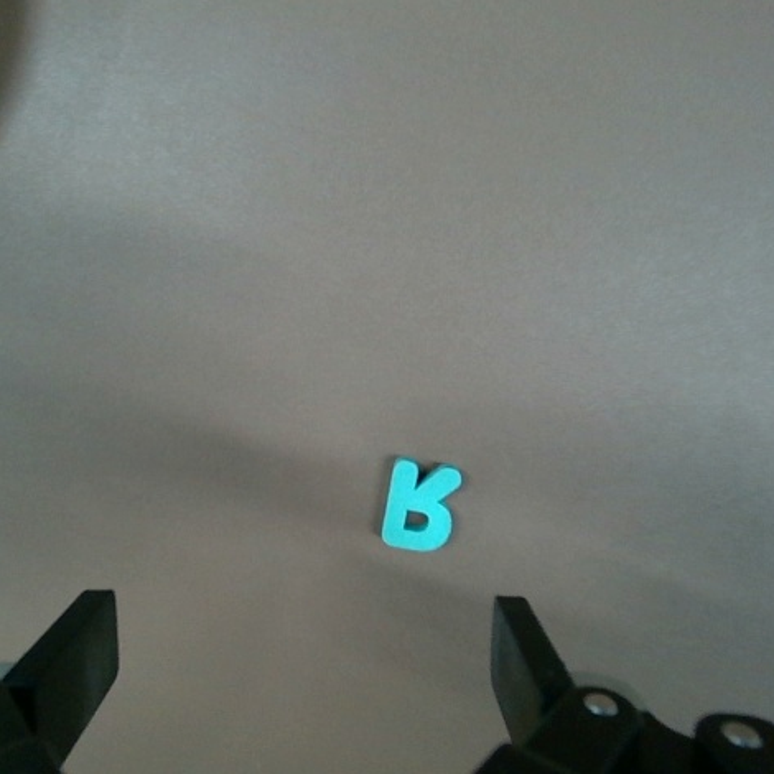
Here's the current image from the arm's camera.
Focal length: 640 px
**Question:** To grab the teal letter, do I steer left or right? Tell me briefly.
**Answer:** Right, no doubt.

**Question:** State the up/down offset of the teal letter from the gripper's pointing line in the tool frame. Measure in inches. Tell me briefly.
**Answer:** Estimate: 0.5 inches up.

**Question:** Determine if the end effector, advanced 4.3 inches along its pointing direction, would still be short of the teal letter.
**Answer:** no

